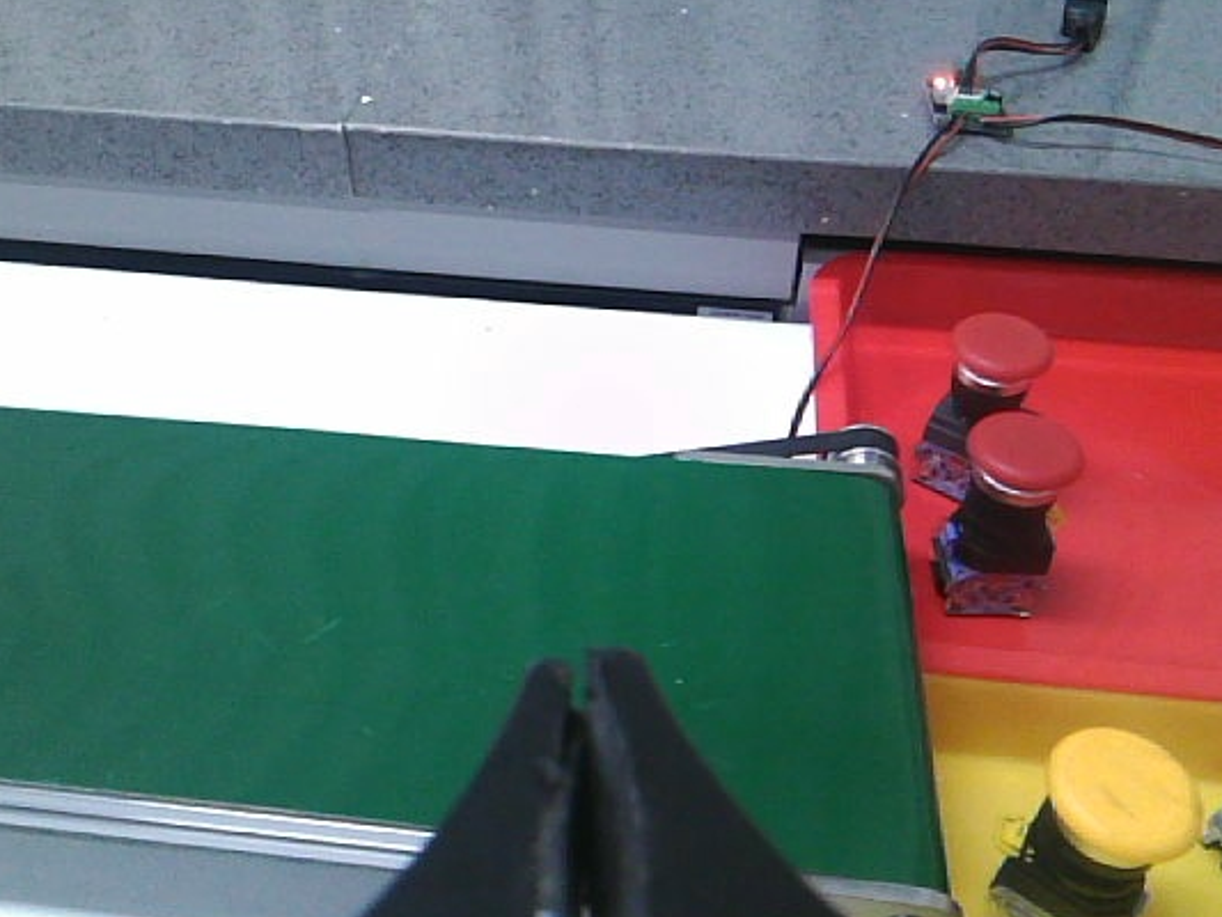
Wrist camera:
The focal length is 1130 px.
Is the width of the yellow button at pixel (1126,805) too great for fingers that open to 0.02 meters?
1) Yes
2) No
1
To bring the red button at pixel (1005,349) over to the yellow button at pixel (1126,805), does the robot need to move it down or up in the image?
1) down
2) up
1
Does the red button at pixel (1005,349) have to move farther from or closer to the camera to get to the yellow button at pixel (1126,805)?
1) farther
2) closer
2
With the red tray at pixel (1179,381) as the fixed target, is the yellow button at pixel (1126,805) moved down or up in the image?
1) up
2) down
1
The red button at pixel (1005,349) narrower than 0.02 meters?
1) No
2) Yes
1
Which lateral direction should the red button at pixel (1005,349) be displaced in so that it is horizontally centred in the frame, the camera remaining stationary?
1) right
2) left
2
